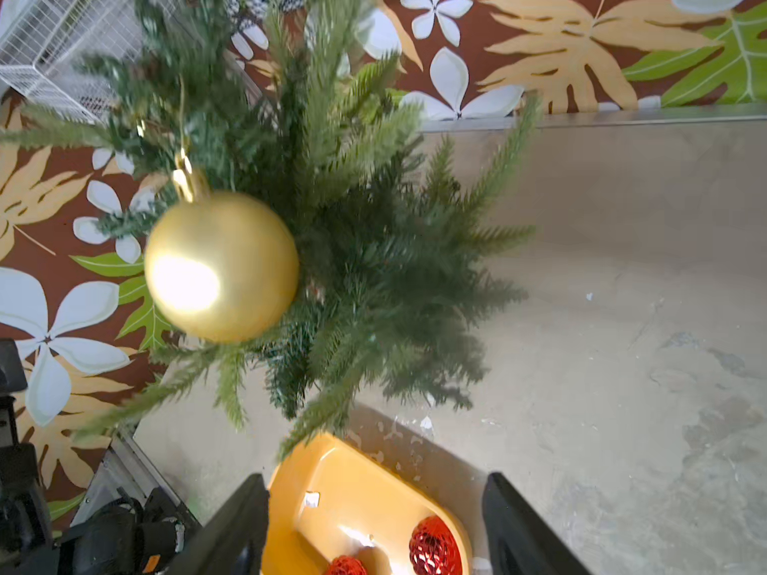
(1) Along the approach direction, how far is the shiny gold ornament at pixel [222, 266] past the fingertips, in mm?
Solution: around 50 millimetres
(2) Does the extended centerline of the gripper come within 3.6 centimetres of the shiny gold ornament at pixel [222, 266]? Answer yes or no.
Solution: no
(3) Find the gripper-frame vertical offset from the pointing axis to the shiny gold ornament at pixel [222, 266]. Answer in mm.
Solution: up by 44 millimetres
